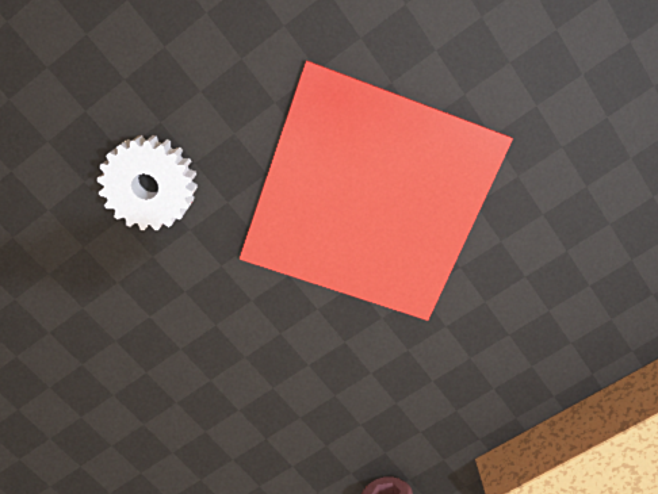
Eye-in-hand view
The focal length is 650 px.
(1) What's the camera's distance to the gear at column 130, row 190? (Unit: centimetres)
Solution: 31.9
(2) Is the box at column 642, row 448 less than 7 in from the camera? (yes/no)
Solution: no
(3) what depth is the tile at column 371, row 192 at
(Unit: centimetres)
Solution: 32.8
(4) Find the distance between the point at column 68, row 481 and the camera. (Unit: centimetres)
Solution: 40.3
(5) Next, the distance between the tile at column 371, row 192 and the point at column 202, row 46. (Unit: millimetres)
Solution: 108
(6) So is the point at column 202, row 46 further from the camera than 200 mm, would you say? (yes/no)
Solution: yes
